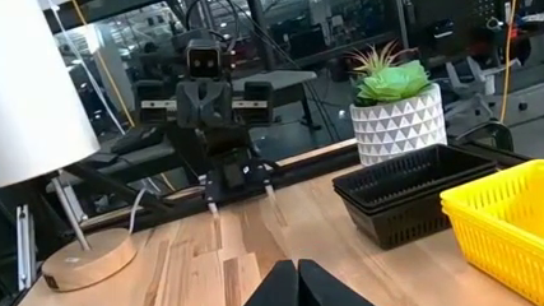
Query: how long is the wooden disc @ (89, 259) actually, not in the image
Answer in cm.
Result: 13.6 cm
